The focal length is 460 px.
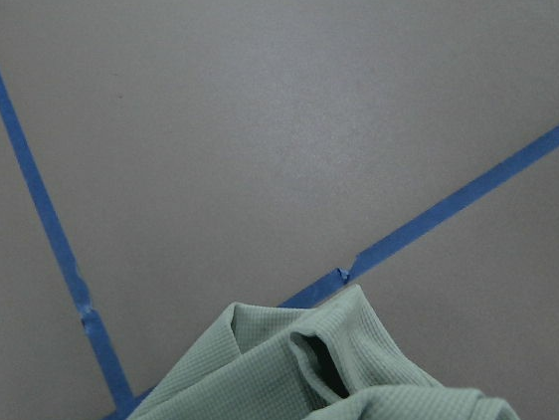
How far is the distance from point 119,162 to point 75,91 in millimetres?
76

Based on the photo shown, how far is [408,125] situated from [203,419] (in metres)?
0.189

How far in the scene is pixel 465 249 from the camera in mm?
232

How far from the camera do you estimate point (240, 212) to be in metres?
0.261

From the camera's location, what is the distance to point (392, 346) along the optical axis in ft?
0.651

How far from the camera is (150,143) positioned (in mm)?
292

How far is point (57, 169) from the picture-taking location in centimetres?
29.6

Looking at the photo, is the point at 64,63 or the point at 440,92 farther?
the point at 64,63

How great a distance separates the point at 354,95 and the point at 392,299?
5.06 inches

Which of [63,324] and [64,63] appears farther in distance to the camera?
[64,63]

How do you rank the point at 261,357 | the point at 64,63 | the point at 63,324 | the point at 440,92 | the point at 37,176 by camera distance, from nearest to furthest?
the point at 261,357 < the point at 63,324 < the point at 440,92 < the point at 37,176 < the point at 64,63

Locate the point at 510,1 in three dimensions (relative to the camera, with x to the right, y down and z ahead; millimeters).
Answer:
(149, -134, 293)

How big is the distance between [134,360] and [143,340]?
0.034ft

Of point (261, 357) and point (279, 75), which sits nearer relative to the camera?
point (261, 357)

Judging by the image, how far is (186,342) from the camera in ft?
0.765

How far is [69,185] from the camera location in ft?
0.948

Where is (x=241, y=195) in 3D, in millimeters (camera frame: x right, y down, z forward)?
(-22, -8, 265)

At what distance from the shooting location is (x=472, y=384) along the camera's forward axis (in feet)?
0.673

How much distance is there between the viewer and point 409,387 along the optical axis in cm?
16.4

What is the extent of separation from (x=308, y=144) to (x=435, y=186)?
0.076m

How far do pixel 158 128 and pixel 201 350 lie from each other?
0.505 ft

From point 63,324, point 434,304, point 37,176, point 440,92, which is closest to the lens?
point 434,304

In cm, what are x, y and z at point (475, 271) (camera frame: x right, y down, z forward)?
(9.7, 3.0, 22.7)
